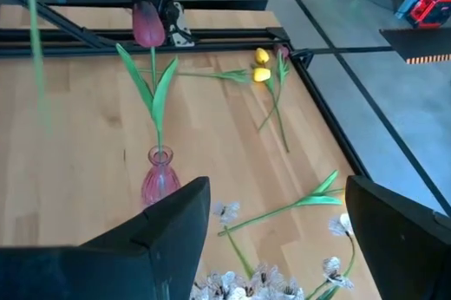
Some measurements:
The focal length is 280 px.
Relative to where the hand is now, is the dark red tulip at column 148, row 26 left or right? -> Going by the photo, left.
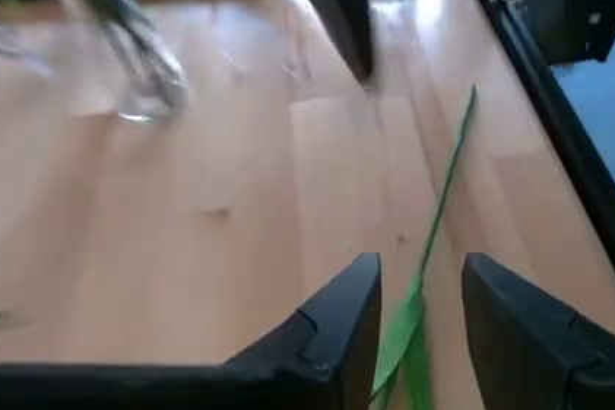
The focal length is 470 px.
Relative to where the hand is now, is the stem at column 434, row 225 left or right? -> Going by the photo, right.
